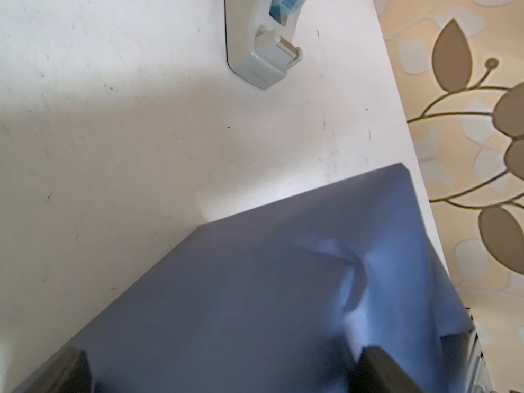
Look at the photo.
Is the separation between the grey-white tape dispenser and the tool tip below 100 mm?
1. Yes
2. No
2
